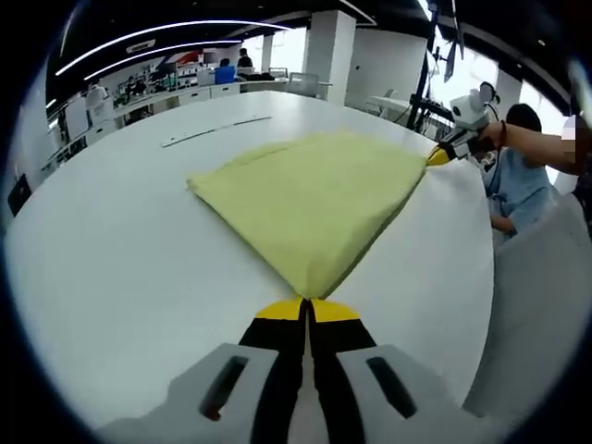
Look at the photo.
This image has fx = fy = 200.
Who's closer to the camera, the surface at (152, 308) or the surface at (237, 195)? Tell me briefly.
The surface at (152, 308) is nearer the lens.
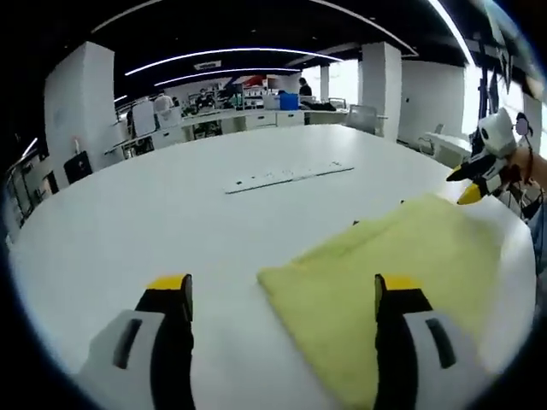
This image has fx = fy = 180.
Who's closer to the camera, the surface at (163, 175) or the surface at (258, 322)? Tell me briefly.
The surface at (258, 322) is nearer the lens.
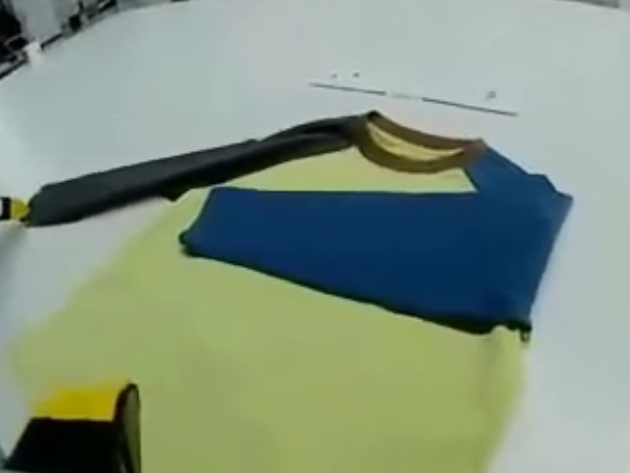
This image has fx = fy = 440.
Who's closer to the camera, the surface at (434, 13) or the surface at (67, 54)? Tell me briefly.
The surface at (434, 13) is nearer the lens.
